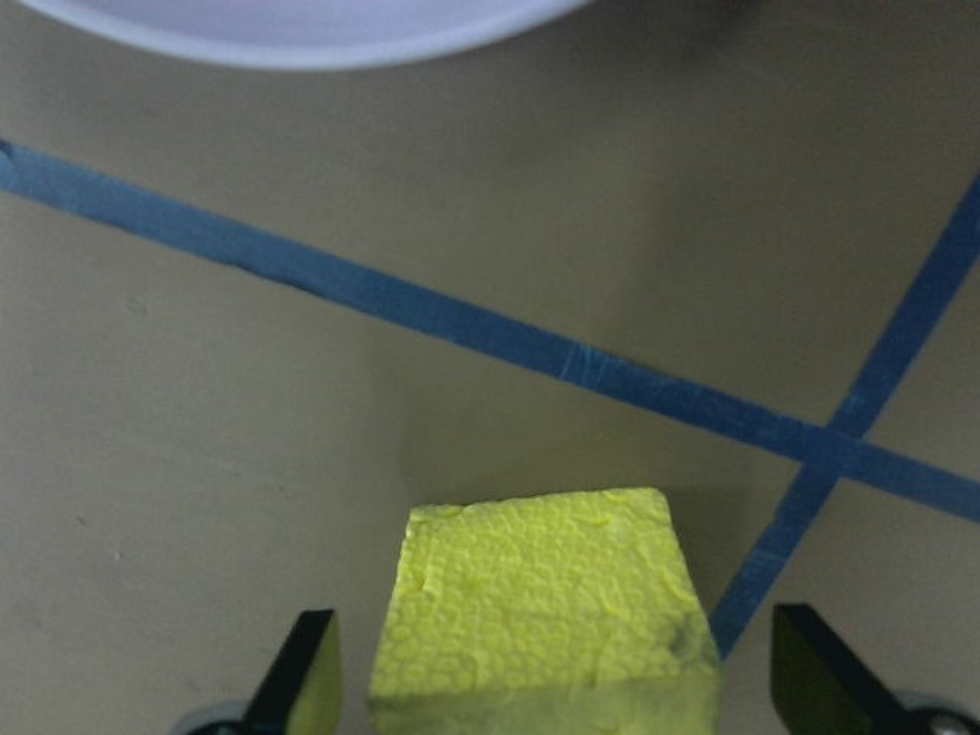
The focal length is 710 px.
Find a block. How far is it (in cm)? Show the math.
Position in the image: (545, 616)
Opposite edges: (388, 611), (702, 611)
Span in pixels = 702 - 388 = 314 px
Actual span: about 5.8 cm
Distance = focal length * actual span / span in pixels = 710 * 5.8 / 314 = 13.1 cm
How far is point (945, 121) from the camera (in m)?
0.138
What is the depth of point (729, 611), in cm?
18.2
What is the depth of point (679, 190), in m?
0.143
